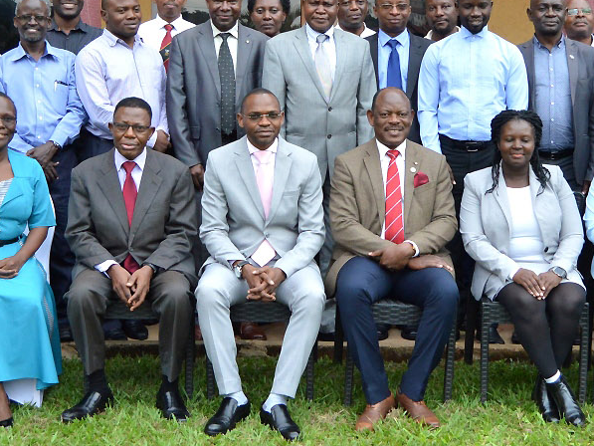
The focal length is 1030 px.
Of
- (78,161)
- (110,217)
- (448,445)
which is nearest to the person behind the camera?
(448,445)

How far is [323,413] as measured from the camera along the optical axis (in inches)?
196

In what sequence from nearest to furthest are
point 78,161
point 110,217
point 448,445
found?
point 448,445 < point 110,217 < point 78,161

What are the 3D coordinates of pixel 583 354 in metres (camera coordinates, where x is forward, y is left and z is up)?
(5.14, -1.45, -0.66)

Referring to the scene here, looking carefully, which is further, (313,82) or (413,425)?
(313,82)

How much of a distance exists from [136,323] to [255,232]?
1.36 meters

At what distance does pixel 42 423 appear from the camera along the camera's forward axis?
4.83 meters

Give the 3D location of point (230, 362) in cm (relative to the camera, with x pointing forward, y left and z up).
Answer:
(484, 31, -66)

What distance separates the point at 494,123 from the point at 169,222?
1.77 metres

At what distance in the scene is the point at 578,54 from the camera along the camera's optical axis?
5.98 meters

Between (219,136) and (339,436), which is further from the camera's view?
(219,136)

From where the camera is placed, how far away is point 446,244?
5.35m

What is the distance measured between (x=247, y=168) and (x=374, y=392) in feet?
4.29

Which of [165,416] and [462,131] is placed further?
[462,131]

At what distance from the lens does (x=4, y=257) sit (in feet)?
16.8

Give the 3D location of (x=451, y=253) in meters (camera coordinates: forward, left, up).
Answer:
(5.84, -0.88, -0.17)

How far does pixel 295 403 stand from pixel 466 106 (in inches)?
78.3

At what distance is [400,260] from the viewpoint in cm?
510

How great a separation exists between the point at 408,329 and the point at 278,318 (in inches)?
28.2

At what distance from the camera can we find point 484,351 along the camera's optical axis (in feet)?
16.6

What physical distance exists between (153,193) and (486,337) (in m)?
1.82

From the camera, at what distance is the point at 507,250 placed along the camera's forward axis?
5216 mm

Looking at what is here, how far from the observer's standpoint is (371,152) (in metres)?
5.35
